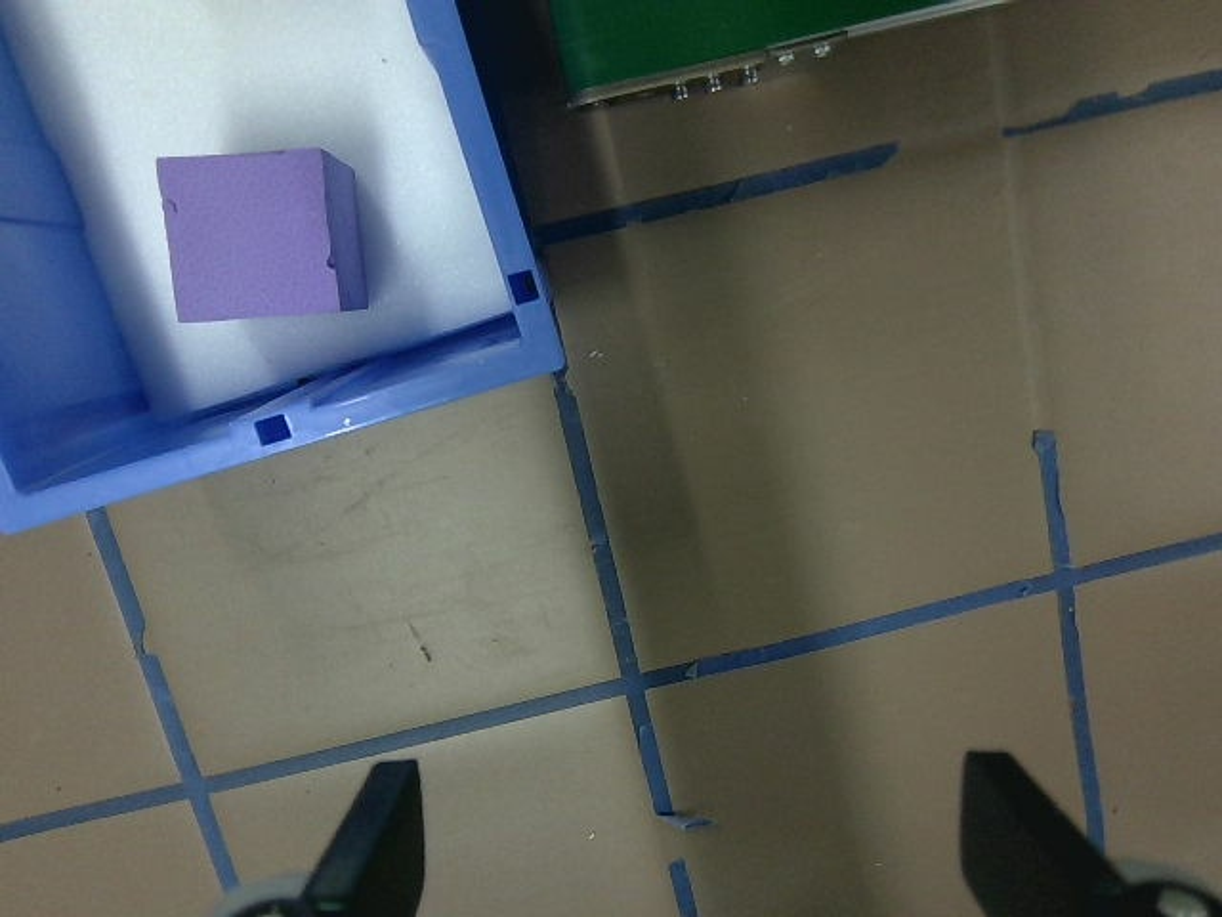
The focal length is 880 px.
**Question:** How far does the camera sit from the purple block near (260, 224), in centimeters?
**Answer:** 33.0 cm

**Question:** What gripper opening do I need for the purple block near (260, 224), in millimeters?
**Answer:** 71 mm

